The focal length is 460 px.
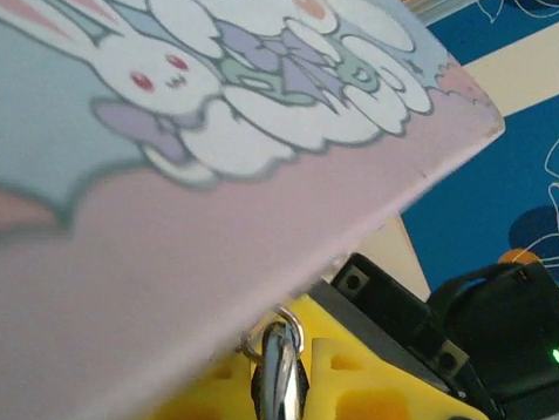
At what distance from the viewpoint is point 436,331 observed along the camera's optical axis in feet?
0.556

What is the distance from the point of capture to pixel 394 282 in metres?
0.187

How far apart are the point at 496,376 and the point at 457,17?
729mm

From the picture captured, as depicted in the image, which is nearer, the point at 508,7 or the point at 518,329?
the point at 518,329

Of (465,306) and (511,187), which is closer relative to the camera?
(465,306)

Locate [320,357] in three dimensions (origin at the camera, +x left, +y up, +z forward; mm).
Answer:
(-7, -24, 76)

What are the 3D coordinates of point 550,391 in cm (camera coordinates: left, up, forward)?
(-12.7, -8.5, 21.7)

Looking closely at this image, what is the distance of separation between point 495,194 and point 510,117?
12.6cm

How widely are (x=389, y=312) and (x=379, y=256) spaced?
0.599 meters

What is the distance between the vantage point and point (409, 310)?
0.562 feet

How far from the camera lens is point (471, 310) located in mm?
231

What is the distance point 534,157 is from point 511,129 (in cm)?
5.7

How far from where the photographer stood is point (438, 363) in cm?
16.9

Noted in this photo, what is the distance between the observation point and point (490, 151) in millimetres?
729

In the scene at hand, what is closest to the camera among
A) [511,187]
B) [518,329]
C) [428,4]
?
[518,329]

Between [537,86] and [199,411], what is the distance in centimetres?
80.8

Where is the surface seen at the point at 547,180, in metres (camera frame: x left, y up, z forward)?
(-0.404, 0.045, 0.692)

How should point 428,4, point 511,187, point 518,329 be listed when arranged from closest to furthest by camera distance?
point 518,329
point 511,187
point 428,4

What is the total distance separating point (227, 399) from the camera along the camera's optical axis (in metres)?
0.069

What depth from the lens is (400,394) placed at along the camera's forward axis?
6.8 cm

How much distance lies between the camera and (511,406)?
223 millimetres

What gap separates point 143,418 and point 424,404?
0.128 ft
